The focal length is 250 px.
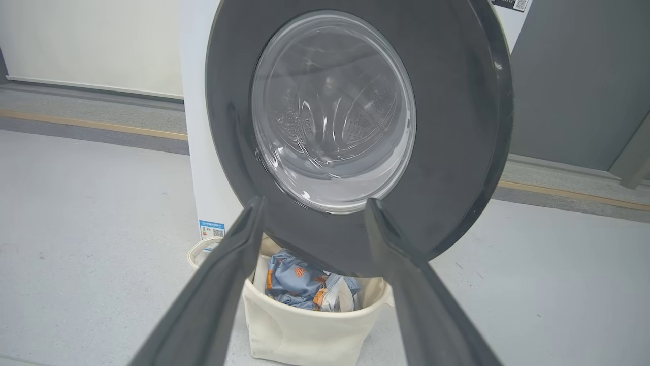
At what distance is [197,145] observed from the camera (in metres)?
0.551

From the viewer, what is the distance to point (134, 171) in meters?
1.092

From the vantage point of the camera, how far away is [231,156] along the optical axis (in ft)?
1.712

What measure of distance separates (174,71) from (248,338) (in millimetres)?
1382

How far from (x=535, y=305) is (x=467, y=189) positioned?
0.783 m

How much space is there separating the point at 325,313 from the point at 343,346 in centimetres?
11.6

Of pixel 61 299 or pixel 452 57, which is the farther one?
pixel 61 299

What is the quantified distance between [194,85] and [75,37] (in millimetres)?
1416

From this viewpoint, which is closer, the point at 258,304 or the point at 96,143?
the point at 258,304

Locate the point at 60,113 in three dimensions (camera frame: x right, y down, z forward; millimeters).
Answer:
(-1417, -343, 1254)

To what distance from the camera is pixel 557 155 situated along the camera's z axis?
154.9 cm

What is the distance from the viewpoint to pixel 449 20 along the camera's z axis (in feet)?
0.798

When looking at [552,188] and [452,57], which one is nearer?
[452,57]

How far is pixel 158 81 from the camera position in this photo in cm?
136.1

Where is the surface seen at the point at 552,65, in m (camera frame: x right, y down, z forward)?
(1.218, -0.604, 1.281)

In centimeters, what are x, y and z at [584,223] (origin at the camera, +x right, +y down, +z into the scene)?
(131.3, 23.2, 120.8)

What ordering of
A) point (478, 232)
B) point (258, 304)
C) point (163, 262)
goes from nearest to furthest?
point (258, 304) → point (163, 262) → point (478, 232)

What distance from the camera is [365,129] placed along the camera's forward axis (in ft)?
1.715

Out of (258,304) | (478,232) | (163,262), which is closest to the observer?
(258,304)

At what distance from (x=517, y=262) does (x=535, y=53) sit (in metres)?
1.098

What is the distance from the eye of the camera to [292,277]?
508mm

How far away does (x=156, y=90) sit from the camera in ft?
4.546

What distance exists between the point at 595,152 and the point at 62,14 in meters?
3.194
